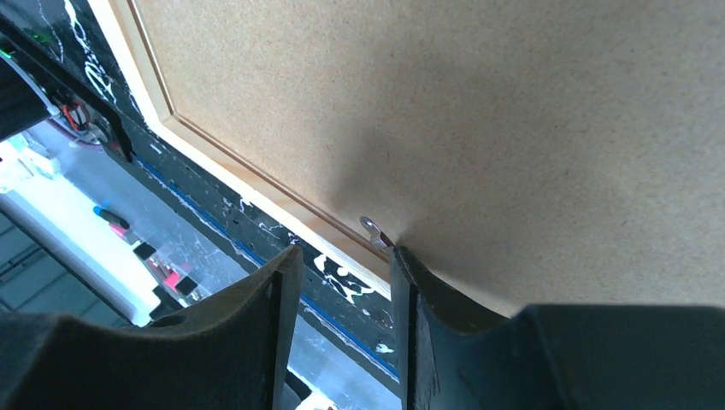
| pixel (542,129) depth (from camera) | 0.08 meters. |
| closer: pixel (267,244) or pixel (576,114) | Pixel (576,114). |
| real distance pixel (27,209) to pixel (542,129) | 2.54 meters. |
